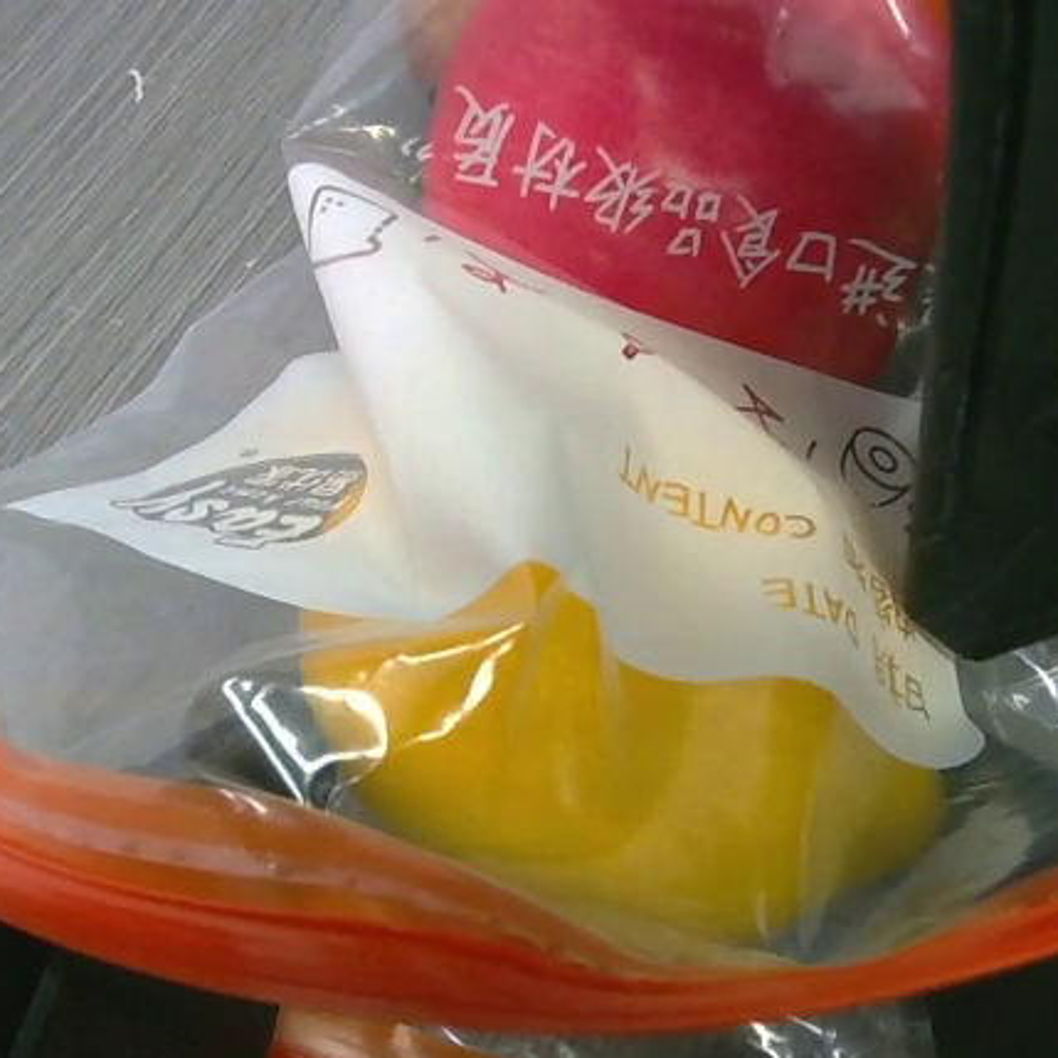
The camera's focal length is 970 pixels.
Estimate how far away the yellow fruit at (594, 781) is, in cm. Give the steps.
Actual size ≈ 2.1 cm
Edge pixels: (544, 897), (643, 673)
Size in the image = √((643 − 544)² + (897 − 673)²) = 245 px
Depth = focal length × actual size / size in the image = 970 × 2.1 / 245 = 8.3 cm
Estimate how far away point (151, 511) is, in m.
0.102
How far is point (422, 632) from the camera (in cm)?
8.6
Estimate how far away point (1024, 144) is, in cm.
6.5
